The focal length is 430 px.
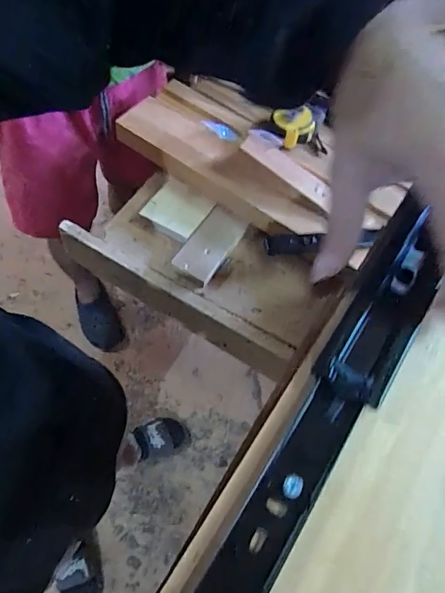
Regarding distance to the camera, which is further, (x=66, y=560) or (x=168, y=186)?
(x=66, y=560)

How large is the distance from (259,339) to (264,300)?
5.6cm

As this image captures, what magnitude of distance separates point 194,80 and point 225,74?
0.380m

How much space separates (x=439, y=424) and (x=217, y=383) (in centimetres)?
110.5

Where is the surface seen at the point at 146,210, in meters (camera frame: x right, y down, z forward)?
(-0.111, -0.123, 0.595)

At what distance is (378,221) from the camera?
0.285 meters

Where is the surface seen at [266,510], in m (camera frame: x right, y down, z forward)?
(0.018, 0.094, 0.189)

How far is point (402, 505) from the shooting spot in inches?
7.64

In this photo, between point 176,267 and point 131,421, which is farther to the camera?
point 131,421

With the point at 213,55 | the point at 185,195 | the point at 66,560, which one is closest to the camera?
the point at 213,55

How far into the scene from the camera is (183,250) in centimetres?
56.7

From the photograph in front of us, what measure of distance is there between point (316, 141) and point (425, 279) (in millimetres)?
434

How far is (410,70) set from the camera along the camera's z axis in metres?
0.224

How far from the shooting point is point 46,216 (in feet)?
2.722

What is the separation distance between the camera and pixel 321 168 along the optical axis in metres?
0.589

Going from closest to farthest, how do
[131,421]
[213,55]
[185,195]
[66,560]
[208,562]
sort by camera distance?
[208,562] → [213,55] → [185,195] → [66,560] → [131,421]

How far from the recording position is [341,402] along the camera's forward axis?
0.211 m

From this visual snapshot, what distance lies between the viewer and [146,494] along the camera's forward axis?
1107 millimetres

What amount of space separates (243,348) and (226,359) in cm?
73.7

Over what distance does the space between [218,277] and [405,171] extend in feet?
1.190

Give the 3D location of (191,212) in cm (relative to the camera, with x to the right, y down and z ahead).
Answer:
(-4.7, -11.9, 59.3)

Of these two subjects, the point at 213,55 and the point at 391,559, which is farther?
the point at 213,55

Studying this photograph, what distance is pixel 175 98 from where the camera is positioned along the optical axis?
0.666 m
